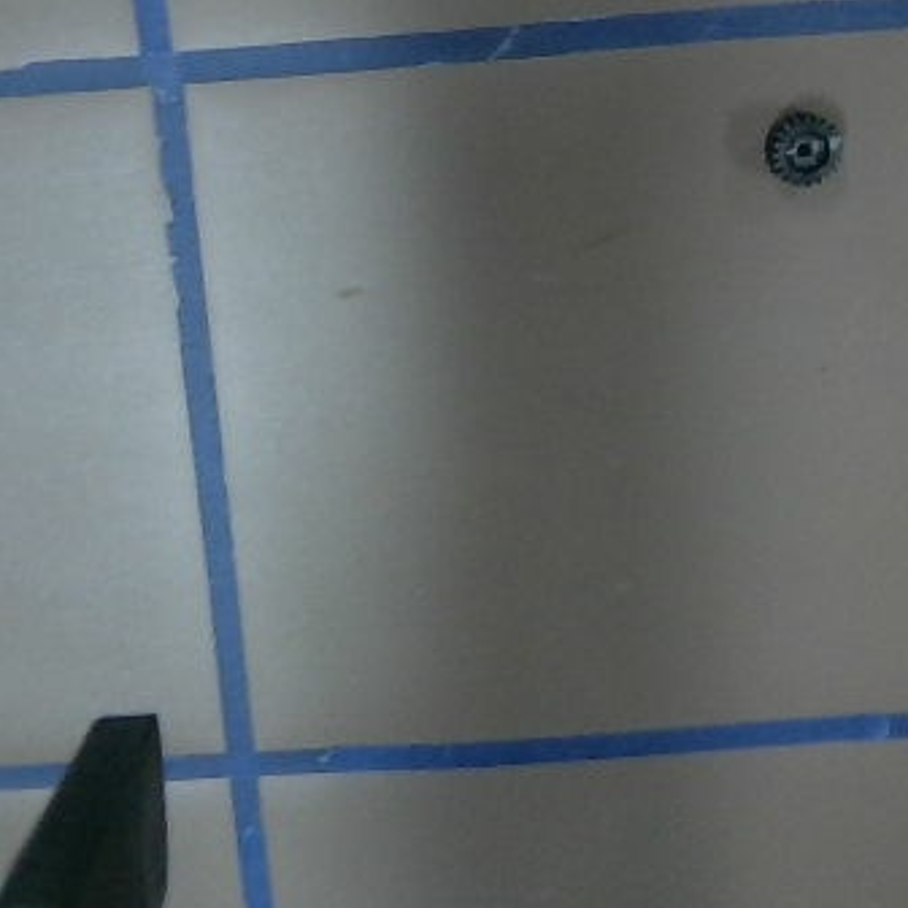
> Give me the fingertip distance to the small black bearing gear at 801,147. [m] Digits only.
0.255
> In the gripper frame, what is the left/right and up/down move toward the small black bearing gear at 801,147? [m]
right: 0.096 and up: 0.076
